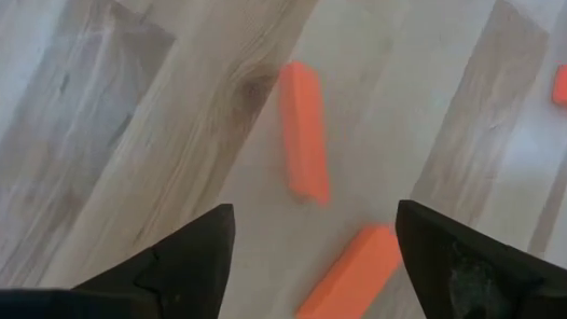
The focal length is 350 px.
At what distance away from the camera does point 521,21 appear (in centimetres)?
19.5

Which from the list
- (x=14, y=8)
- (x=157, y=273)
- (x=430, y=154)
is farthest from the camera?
(x=430, y=154)

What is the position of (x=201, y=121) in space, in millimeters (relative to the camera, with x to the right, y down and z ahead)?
(-34, -16, 144)

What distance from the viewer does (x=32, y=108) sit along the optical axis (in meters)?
0.126

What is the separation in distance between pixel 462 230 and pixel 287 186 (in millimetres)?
84

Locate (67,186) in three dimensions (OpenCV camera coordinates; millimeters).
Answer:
(-80, 10, 130)

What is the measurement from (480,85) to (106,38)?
7.20 inches

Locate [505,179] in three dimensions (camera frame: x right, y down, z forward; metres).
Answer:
(0.125, 0.011, 0.194)

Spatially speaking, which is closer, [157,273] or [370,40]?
[157,273]

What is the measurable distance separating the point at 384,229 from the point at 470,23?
12.0 centimetres

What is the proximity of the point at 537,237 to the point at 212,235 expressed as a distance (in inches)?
8.23

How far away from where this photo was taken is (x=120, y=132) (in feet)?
0.443

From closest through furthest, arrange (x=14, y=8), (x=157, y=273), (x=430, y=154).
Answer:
(x=157, y=273)
(x=14, y=8)
(x=430, y=154)

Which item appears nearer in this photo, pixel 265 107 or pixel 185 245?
pixel 185 245

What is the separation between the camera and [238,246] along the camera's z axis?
0.493ft

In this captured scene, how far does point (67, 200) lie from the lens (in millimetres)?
130

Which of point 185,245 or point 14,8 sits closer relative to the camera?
point 185,245

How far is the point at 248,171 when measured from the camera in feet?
0.494

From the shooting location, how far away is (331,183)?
16.2 centimetres

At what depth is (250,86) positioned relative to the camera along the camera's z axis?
15.0 cm

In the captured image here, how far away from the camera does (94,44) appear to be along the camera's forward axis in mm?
131

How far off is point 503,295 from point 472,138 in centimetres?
14.5

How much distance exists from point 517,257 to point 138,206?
12.5cm
